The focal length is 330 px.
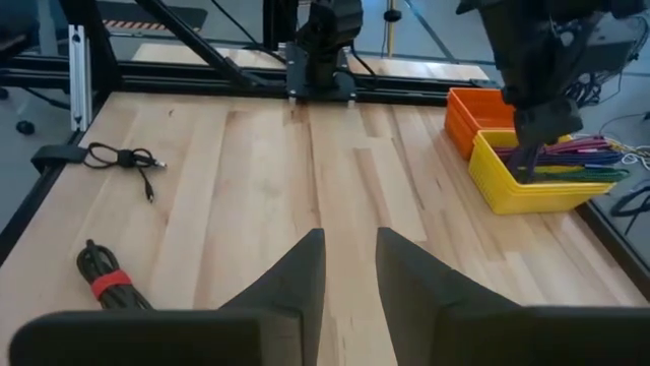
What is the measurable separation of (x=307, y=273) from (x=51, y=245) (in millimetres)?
408

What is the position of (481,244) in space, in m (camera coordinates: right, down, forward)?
(0.207, 0.076, 0.424)

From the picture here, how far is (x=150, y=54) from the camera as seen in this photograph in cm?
63.5

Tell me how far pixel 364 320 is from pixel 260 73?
47.1cm

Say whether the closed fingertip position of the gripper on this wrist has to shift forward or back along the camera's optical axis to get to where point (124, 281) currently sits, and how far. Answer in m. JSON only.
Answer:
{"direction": "forward", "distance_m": 0.207}

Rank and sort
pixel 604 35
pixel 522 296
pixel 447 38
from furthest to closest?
pixel 447 38, pixel 522 296, pixel 604 35

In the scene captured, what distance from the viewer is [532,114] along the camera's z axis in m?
0.340

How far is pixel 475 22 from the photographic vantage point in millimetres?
3530

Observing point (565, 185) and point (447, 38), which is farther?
point (447, 38)

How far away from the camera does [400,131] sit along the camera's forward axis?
22.43 inches

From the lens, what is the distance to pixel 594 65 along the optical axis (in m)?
0.320

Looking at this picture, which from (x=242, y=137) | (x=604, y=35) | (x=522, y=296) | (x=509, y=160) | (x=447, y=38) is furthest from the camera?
(x=447, y=38)

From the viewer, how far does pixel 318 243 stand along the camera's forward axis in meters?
0.090

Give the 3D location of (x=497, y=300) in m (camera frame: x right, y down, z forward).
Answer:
(0.034, 0.022, 0.063)

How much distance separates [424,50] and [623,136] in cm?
160.8

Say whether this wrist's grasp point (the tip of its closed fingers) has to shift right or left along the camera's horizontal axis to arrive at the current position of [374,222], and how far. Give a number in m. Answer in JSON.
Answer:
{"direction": "right", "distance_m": 0.057}

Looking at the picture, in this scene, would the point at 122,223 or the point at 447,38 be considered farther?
the point at 447,38

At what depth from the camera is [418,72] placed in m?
0.719

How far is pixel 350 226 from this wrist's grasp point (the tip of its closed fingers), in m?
0.313

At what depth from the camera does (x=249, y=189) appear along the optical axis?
1.447ft

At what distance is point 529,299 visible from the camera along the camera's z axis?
1.235 feet

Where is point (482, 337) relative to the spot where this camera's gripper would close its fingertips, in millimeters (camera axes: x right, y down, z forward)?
(14, 4, -60)

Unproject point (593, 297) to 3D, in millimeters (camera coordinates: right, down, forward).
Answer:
(324, 134, 389)

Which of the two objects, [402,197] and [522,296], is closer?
[522,296]

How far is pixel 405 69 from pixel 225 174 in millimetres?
474

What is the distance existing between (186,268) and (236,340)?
0.355m

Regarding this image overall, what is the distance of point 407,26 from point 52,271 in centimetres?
356.2
